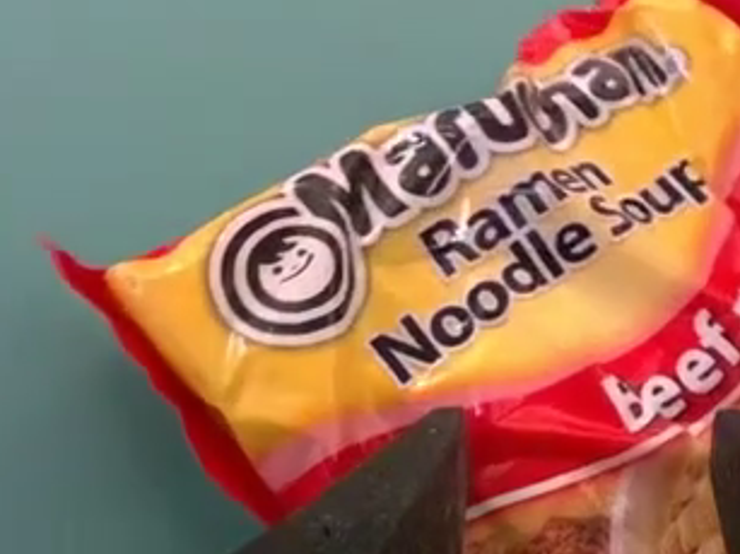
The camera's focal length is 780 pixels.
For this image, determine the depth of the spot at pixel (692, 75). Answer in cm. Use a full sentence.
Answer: Along the camera's viewing axis, the spot at pixel (692, 75) is 12.4 centimeters out.
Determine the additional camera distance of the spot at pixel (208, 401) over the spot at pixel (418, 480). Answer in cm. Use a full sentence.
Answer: Relative to the spot at pixel (418, 480), the spot at pixel (208, 401) is further back by 2.4 centimeters.
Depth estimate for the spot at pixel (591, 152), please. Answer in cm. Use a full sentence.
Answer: The photo places the spot at pixel (591, 152) at a depth of 11.8 centimeters.
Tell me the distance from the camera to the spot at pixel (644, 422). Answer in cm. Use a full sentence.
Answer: Looking through the camera, the spot at pixel (644, 422) is about 10.3 centimeters away.
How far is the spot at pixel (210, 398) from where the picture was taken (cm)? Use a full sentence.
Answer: The spot at pixel (210, 398) appears at a camera distance of 10.6 centimeters.
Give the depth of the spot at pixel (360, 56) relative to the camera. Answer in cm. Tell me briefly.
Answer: The depth of the spot at pixel (360, 56) is 18.0 centimeters.
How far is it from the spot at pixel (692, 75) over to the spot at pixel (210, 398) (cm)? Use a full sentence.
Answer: The straight-line distance between the spot at pixel (692, 75) and the spot at pixel (210, 398) is 9.1 centimeters.
